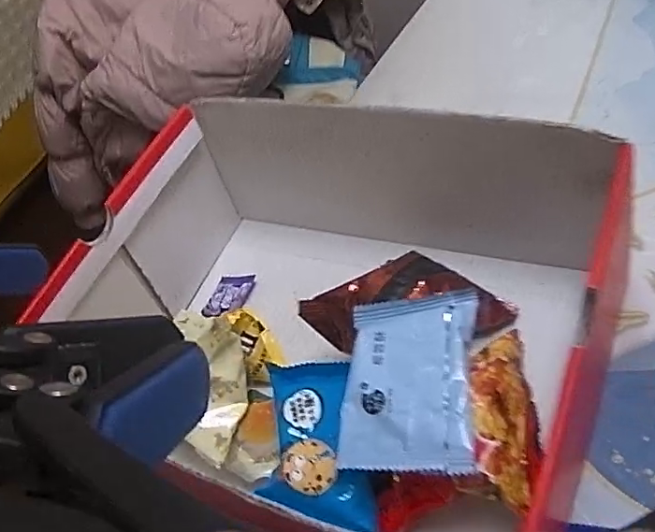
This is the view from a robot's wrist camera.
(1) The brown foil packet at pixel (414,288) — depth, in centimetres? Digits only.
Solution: 34.4
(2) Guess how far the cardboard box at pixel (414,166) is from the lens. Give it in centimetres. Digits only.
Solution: 39.1
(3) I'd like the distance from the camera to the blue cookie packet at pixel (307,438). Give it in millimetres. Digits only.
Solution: 310
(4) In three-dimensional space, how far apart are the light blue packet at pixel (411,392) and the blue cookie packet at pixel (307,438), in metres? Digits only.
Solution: 0.055
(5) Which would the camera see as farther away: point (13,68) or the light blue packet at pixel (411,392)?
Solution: point (13,68)
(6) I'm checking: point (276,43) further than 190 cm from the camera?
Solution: no
